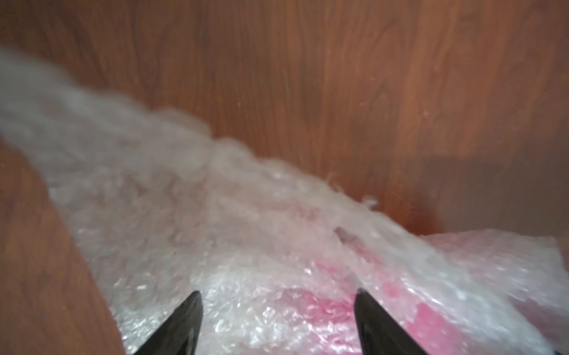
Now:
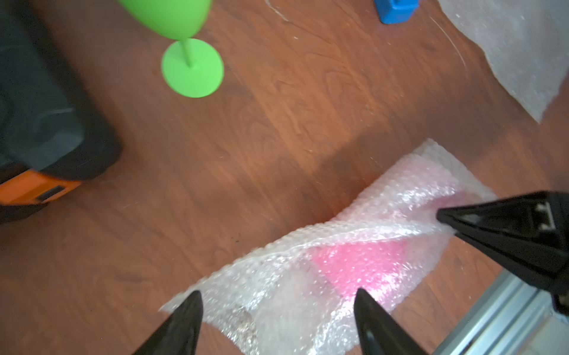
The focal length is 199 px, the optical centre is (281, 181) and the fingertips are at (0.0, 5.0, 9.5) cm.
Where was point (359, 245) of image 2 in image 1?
[434, 316]
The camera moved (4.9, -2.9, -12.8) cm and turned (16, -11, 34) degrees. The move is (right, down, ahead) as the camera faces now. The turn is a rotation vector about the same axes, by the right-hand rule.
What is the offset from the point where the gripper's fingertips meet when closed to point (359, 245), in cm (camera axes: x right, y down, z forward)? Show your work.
Match in image 1: (434, 316)
Lens distortion: small
Corrected for the turn = (434, 316) rotated by (-16, 11, -34) degrees = (655, 272)
Parallax in x = 655 - 359 = 296 px
Pixels from centre = 655 - 281 = 374 px
Depth = (focal length * move right - pixels from centre * move ahead) / parallax = (199 * 4.9 - 374 * (-12.8)) / 296 = (975.1 - (-4787.2)) / 296 = 5762.3 / 296 = 19.5 cm
Right of the camera ~ 7.6 cm
Down from the camera ~ 5.9 cm
From the fingertips = (right, down, depth) - fingertips = (7.6, 5.9, 19.5) - (0.0, 5.0, 9.5) = (7.6, 0.9, 10.0) cm
Would closing now pinch that exact spot? no
